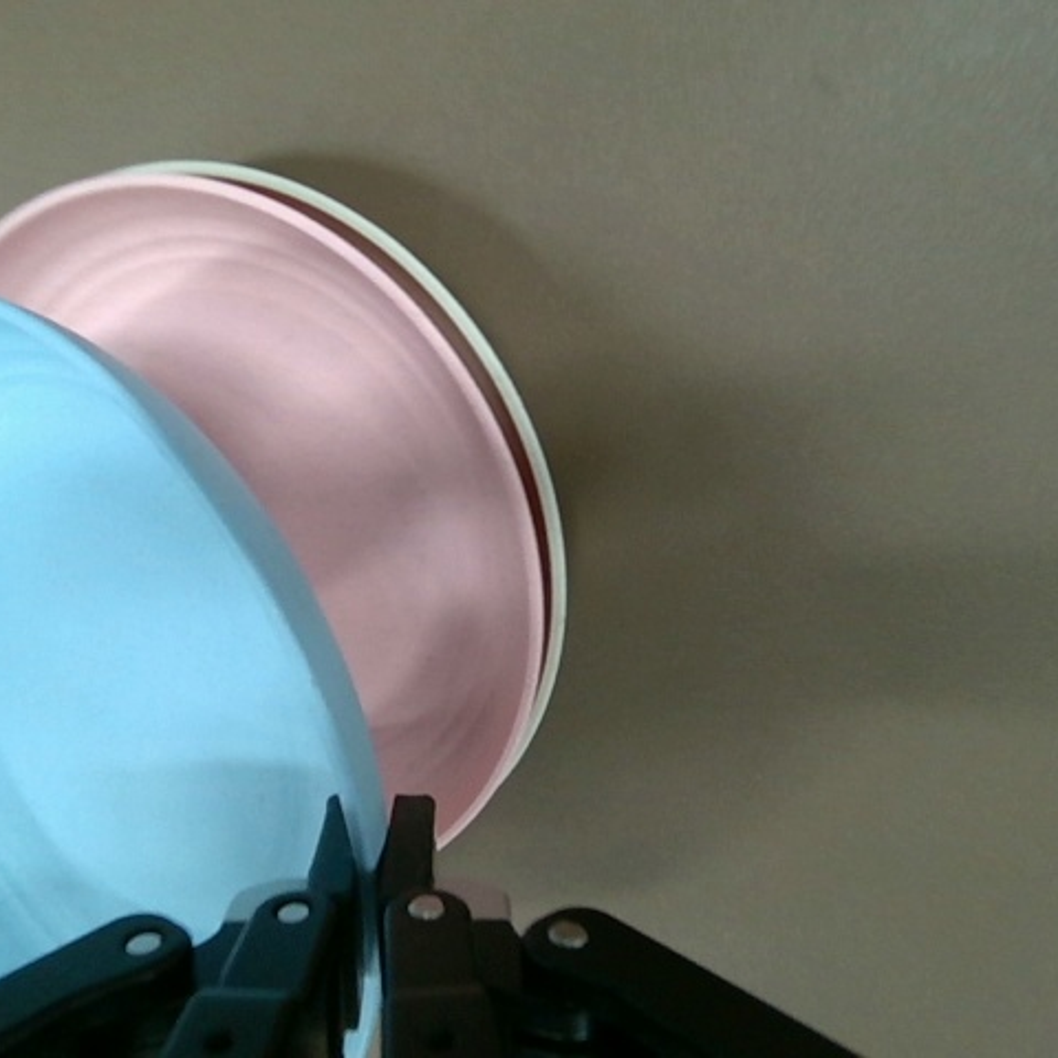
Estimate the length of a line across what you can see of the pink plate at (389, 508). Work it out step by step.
Actual size ≈ 17.5 cm
Edge pixels: (106, 175), (550, 695)
Size in pixels = √((550 − 106)² + (695 − 175)²) = 684 px
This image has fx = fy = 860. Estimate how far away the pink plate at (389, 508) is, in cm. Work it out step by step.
Distance = focal length × actual size ÷ size in pixels = 860 × 17.5 ÷ 684 = 22.0 cm
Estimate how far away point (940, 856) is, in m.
0.210
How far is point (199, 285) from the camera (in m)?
0.230
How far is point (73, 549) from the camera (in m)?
0.203
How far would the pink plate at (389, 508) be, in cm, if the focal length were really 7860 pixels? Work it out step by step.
Distance = focal length × actual size ÷ size in pixels = 7860 × 17.5 ÷ 684 = 201.1 cm
